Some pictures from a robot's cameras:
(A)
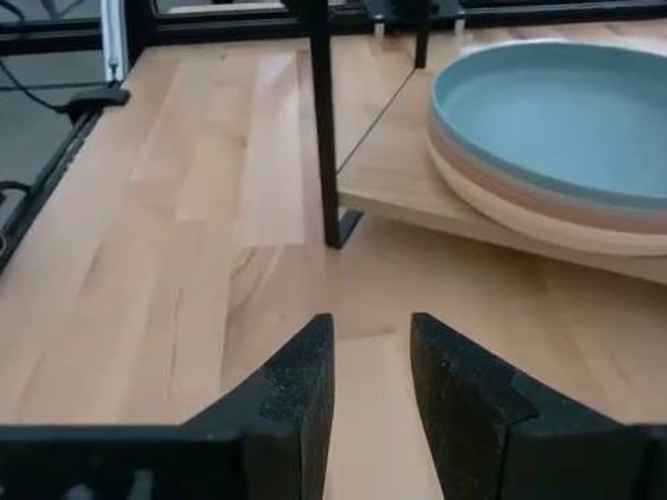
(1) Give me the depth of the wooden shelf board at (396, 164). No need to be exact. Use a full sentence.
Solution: Looking through the camera, the wooden shelf board at (396, 164) is about 27 cm away.
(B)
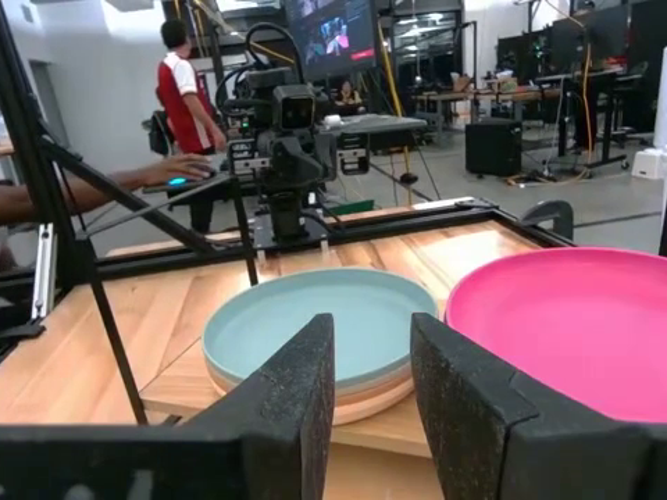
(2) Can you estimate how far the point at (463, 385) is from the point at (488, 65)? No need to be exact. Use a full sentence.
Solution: As the crow flies, the point at (488, 65) to the point at (463, 385) is 513 cm.
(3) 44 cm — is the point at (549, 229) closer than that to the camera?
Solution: no
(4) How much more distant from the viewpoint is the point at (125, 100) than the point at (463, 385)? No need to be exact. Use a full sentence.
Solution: How much farther the point at (125, 100) is than the point at (463, 385) from the camera: 388 cm.
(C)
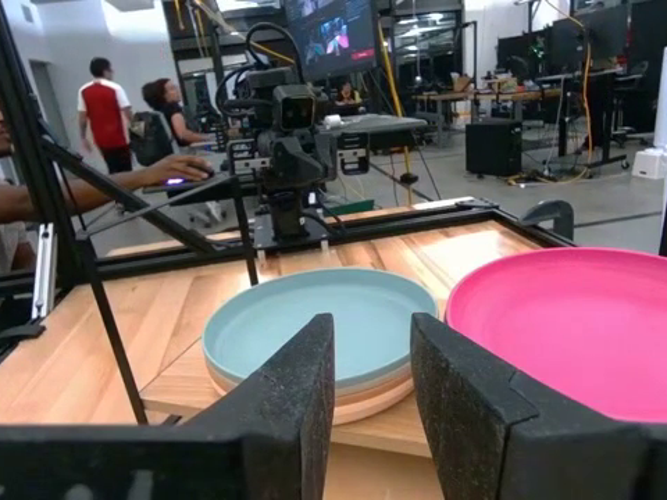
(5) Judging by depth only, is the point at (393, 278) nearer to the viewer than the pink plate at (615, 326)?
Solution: no
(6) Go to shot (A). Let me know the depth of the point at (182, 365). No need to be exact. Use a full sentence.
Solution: Measured from the camera, the point at (182, 365) is 22 cm away.
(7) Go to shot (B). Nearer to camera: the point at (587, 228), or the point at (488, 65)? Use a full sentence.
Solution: Of the point at (587, 228) and the point at (488, 65), nearest the camera position is the point at (587, 228).
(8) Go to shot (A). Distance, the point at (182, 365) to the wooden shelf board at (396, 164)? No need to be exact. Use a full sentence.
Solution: A straight line from the point at (182, 365) to the wooden shelf board at (396, 164) would be 16 cm long.
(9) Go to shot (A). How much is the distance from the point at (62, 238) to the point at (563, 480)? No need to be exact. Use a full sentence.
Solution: The distance separating the point at (62, 238) and the point at (563, 480) is roughly 32 cm.
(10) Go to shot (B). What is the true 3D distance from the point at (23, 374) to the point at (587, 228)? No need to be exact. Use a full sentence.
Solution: A string stretched from the point at (23, 374) to the point at (587, 228) would measure 293 cm.
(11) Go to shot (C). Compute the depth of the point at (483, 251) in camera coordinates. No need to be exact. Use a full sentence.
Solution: The z-distance from the camera to the point at (483, 251) is 65 cm.
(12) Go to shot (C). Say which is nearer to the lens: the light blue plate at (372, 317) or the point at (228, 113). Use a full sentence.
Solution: The light blue plate at (372, 317) and the point at (228, 113) differ in depth, and the closer of them is the light blue plate at (372, 317).
